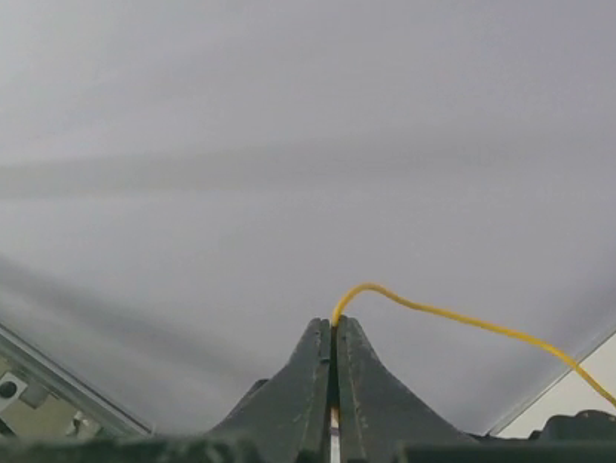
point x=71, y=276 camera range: 82.8 centimeters.
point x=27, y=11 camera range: 72.8 centimeters.
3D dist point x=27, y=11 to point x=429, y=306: 66.7 centimeters.
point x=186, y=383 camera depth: 88.7 centimeters.
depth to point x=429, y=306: 87.7 centimeters.
